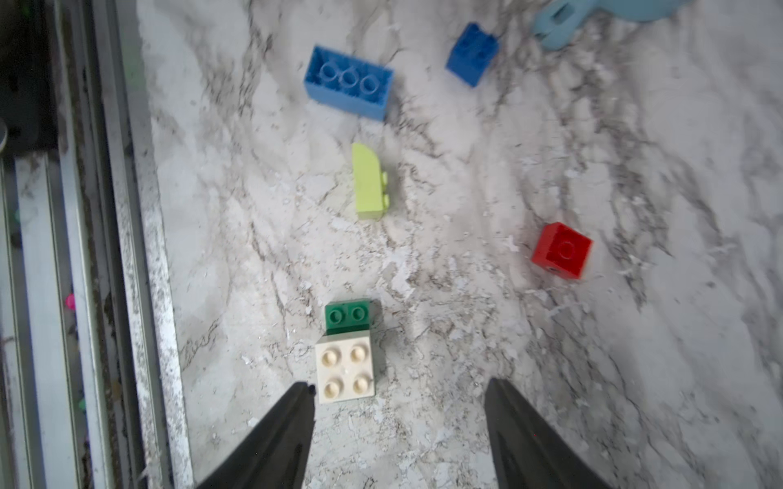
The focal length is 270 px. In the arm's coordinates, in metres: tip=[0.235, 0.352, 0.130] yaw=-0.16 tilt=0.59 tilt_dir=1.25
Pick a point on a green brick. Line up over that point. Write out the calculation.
Green brick: at (346, 314)
Where the gripper would land: (377, 331)
Gap right in the image ≈ -0.023 m
Gap up in the image ≈ 0.015 m
Image right, in the arm's axes = (cos(yaw), sin(yaw)) = (cos(-0.16), sin(-0.16)) = (0.987, -0.159)
Image up, in the arm's axes = (-sin(yaw), cos(yaw)) = (0.159, 0.987)
Move = gap right × image right + gap up × image up = -0.023 × (0.987, -0.159) + 0.015 × (0.159, 0.987) = (-0.020, 0.018) m
Target = tip + move = (0.235, 0.352) + (-0.020, 0.018) = (0.215, 0.370) m
Distance to move = √((-0.020)² + 0.018²) = 0.027 m
Lined up to begin with (within 0.02 m)? 0.027 ≥ 0.02, so no
